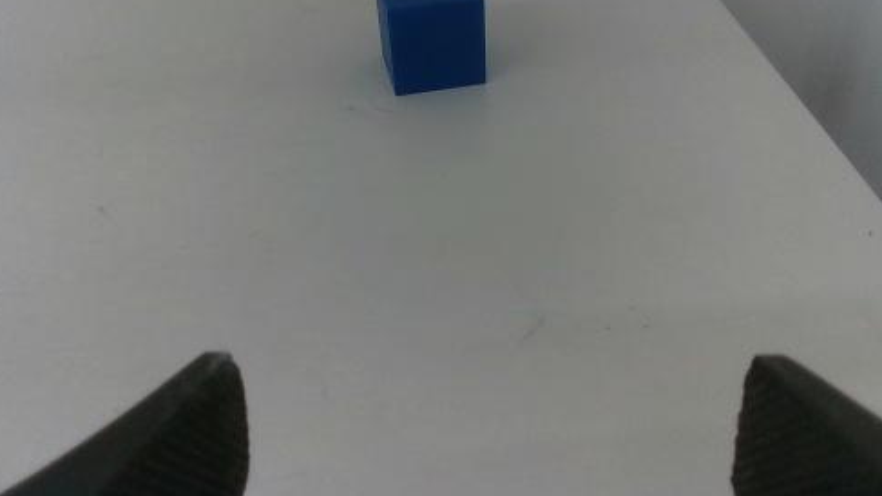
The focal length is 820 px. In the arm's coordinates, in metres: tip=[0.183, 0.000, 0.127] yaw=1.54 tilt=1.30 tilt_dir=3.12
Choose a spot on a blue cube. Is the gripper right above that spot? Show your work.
Blue cube: pixel (433, 29)
Spot straight below the gripper: below the picture
Offset right in the picture ~ -0.020 m
Offset up in the picture ~ 0.317 m
Picture right, in the arm's axes = (cos(yaw), sin(yaw)) = (cos(1.54), sin(1.54)) = (0.031, 1.000)
Picture up, in the arm's axes = (-sin(yaw), cos(yaw)) = (-1.000, 0.031)
Move = offset right * picture right + offset up * picture up = -0.020 * (0.031, 1.000) + 0.317 * (-1.000, 0.031) = (-0.318, -0.010) m
Target = tip + move = (0.183, 0.000) + (-0.318, -0.010) = (-0.135, -0.010) m
Distance to move = sqrt((-0.318)**2 + (-0.010)**2) = 0.318 m
Lined up (within 0.02 m)? 0.318 >= 0.02, so no
